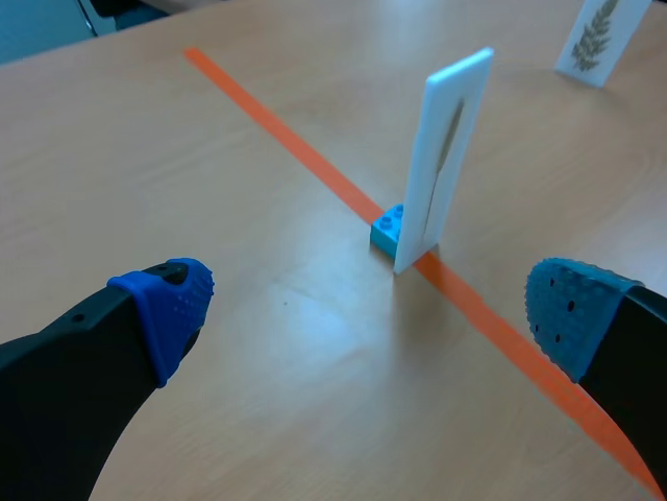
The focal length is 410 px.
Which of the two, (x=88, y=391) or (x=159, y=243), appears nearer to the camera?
(x=88, y=391)

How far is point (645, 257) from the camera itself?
309mm

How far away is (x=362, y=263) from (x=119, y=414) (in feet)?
0.75

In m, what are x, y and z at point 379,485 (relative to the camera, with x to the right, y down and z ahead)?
(0.023, 0.120, 0.215)

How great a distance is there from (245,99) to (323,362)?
0.29 metres

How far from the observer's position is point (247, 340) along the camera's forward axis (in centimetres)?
26.2

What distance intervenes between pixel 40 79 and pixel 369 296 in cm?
42.8

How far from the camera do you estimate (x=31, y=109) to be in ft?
1.31

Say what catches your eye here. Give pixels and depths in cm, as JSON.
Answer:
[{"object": "small blue block", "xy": [387, 229], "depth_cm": 29.9}]

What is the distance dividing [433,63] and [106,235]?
38.7cm

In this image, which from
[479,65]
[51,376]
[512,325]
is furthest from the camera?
[512,325]

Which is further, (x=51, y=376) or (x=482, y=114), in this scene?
(x=482, y=114)

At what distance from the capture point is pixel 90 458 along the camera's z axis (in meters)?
0.07

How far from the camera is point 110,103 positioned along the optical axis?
40.8 cm

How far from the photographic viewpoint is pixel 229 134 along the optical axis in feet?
1.26

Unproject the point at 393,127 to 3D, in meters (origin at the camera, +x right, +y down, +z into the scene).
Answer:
(0.054, -0.127, 0.395)

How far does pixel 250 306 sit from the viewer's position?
0.909 feet

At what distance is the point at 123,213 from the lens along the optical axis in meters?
0.32
